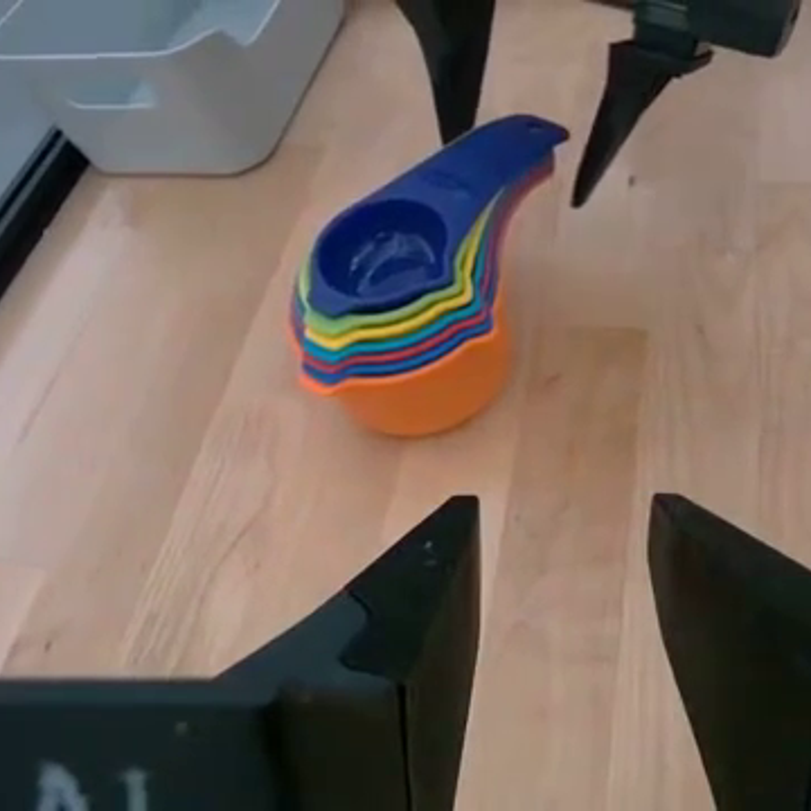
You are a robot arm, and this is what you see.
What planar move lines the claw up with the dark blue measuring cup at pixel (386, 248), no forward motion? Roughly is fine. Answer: 5 centimeters to the left and 2 centimeters up should do it.
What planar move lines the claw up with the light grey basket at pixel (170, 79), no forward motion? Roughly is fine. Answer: 18 centimeters to the left and 9 centimeters up should do it.
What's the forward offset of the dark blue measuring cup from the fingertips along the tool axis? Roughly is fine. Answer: About 19 centimeters, forward only.
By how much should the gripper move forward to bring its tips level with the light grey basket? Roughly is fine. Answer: 30 centimeters.
